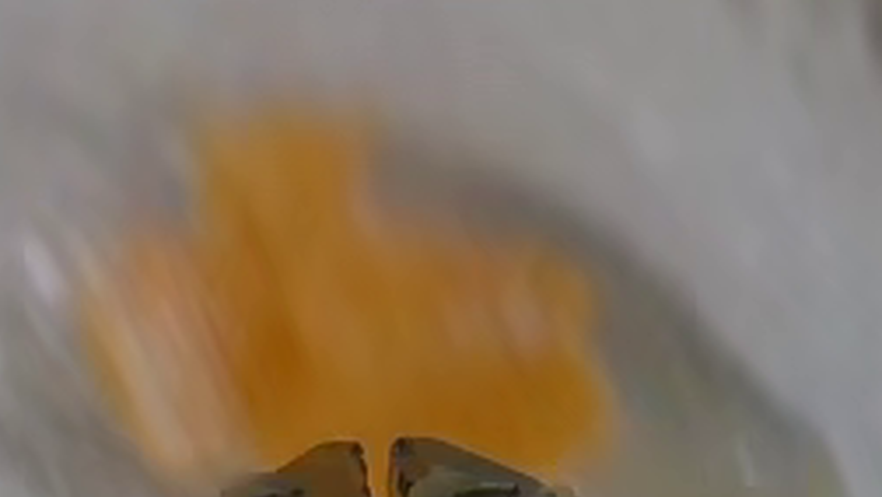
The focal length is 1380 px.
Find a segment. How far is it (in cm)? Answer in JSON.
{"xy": [334, 323], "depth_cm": 17.3}
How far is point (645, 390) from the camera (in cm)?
17.0
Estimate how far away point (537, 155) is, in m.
0.175
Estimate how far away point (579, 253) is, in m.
0.173
